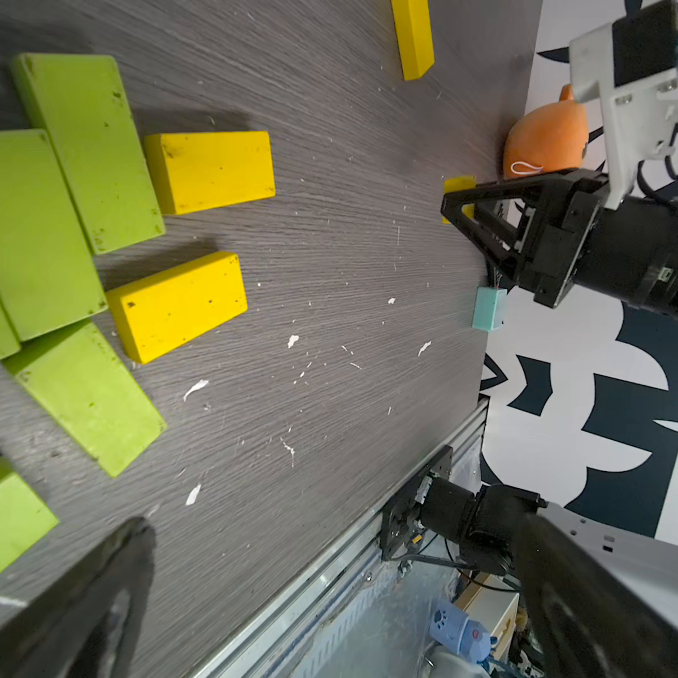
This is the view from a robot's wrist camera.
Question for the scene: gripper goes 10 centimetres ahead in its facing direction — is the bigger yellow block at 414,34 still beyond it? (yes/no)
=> yes
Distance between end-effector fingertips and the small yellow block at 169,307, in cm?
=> 11.7 centimetres
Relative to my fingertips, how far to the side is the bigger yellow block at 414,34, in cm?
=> right 6.6 centimetres
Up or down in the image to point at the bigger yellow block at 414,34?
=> up
